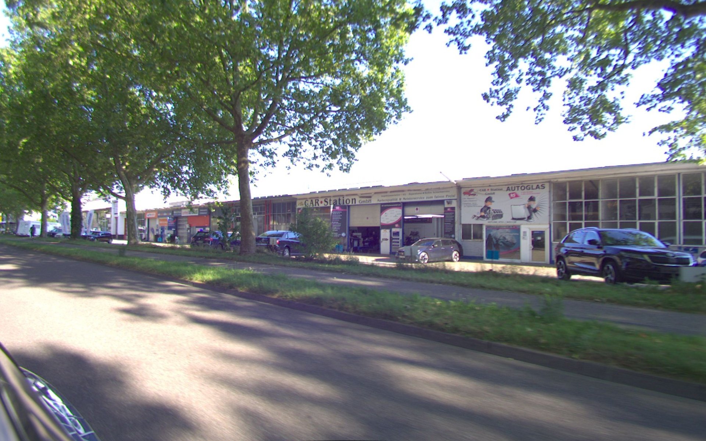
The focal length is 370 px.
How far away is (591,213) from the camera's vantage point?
900 inches

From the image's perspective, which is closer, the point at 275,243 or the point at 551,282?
the point at 551,282

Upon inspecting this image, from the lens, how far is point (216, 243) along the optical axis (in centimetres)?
2006

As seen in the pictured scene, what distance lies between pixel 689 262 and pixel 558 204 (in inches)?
596

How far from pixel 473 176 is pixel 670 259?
16.1m

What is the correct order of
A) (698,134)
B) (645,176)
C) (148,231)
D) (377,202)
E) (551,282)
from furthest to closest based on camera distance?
(148,231) → (377,202) → (645,176) → (698,134) → (551,282)

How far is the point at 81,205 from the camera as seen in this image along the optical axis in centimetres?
3693

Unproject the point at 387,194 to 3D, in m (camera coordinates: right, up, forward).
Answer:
(3.23, 1.96, 29.33)

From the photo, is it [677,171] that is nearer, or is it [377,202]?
[677,171]

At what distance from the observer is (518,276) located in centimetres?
881

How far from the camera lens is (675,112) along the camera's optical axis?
1199cm

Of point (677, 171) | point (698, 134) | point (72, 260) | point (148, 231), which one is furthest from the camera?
point (148, 231)

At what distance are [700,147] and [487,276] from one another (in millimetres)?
9768

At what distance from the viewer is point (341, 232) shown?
48.7 feet

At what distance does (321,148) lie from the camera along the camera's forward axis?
73.1 ft

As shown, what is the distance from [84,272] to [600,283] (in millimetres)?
13457

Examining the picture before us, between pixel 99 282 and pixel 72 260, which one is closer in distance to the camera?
pixel 99 282

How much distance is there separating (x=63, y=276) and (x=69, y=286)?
2147 mm

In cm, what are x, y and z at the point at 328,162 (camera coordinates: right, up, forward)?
(-115, 329, 2184)

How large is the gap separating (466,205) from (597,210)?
7504mm

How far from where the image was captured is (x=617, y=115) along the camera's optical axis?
13.1 metres

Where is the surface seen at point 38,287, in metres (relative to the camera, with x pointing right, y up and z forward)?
(-6.65, -1.43, 7.91)

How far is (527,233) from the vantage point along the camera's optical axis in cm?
2246
